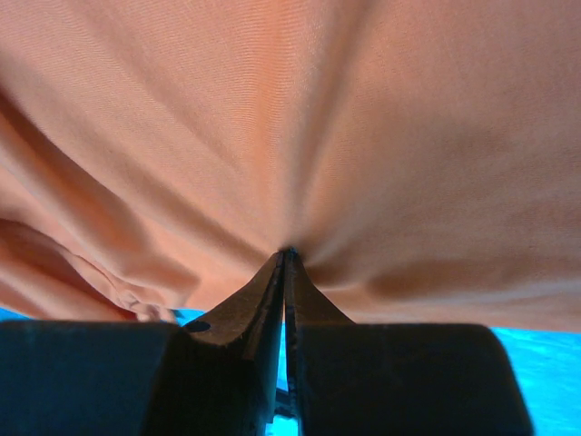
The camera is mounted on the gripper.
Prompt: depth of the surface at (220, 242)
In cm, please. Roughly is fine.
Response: 15 cm

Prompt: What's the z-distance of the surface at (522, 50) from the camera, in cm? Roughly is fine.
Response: 7 cm

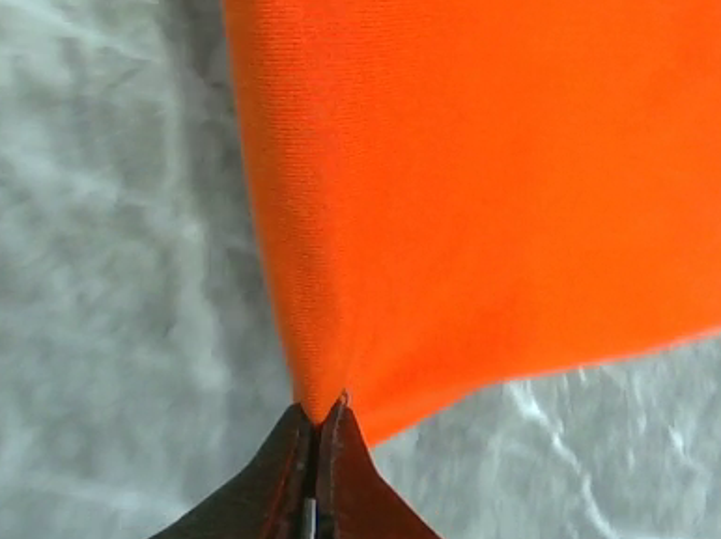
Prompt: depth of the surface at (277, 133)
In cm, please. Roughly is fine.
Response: 16 cm

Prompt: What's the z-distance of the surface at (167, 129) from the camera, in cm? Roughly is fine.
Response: 16 cm

